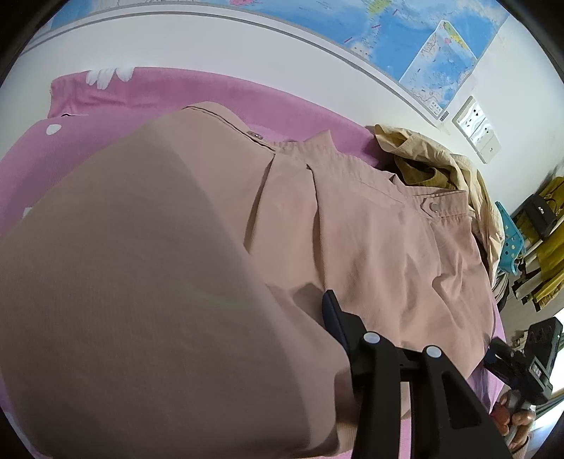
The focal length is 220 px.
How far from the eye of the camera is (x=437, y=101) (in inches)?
10.65

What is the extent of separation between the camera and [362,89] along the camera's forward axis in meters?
0.267

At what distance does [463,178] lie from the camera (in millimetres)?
259

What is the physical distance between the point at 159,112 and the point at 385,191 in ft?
1.001

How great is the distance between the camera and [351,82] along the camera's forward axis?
25.6 cm

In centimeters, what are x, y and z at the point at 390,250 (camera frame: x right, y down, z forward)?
(8.5, 0.7, 15.6)

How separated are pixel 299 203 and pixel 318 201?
1.5 cm

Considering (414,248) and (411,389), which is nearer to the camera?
(411,389)

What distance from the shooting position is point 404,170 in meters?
0.321

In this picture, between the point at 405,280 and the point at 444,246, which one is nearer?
the point at 405,280

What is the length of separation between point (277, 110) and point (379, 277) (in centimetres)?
26.8

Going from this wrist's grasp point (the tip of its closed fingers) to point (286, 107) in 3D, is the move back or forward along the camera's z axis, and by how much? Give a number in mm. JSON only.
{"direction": "forward", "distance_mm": 144}

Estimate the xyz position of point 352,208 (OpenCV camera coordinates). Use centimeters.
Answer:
(5.2, -2.5, 15.6)

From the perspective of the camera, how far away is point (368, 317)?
0.122 m

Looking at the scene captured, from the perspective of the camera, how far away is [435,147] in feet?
0.845

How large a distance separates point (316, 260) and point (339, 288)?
0.075 feet

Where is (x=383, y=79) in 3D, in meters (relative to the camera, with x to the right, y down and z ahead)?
(0.163, -0.262, 0.249)

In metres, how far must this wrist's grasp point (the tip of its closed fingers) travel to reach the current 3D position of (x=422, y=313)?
0.117

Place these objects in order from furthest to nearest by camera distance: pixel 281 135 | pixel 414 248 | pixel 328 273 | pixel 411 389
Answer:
pixel 281 135 > pixel 414 248 > pixel 328 273 > pixel 411 389

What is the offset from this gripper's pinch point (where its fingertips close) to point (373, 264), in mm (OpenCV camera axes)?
(62, -19, 7)

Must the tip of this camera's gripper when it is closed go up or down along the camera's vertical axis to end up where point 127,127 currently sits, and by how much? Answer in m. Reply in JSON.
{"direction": "up", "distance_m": 0.164}

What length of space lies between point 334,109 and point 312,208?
0.842 feet

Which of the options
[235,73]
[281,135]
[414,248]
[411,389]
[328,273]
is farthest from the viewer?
[281,135]

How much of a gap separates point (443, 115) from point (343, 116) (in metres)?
0.235

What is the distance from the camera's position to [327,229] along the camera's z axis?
13.5 cm

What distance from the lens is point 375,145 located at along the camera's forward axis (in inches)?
13.38

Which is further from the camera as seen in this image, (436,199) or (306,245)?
(436,199)
